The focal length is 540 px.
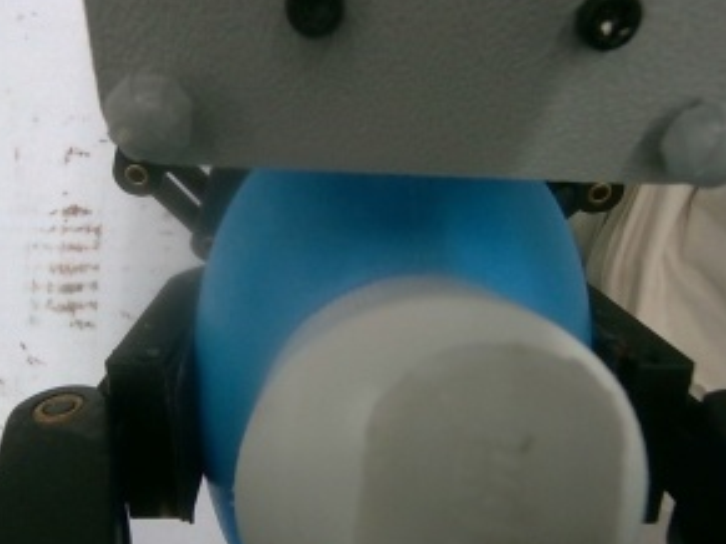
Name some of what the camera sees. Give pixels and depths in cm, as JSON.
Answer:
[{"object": "white cap", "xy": [440, 427], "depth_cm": 5.6}]

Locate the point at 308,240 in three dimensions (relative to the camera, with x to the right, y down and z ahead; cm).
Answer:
(-0.8, -0.4, 7.5)

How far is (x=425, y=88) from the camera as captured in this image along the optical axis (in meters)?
0.054

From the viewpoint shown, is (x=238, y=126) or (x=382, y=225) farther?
(x=382, y=225)

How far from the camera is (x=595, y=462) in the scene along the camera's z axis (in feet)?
0.195

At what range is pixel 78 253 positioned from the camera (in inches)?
12.02

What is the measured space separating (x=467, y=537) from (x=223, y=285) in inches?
1.84

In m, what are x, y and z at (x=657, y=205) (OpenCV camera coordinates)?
(0.210, -0.048, 0.405)

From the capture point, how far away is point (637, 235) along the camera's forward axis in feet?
1.359

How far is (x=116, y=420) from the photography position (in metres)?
0.072

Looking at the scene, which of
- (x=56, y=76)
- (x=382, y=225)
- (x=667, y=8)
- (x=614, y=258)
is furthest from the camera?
(x=614, y=258)

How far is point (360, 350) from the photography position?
0.059 metres

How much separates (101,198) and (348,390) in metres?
0.296

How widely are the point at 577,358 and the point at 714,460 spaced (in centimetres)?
2.8

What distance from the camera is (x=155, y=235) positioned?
309mm

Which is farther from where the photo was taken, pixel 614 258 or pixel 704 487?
pixel 614 258

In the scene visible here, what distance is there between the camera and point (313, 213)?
77 millimetres
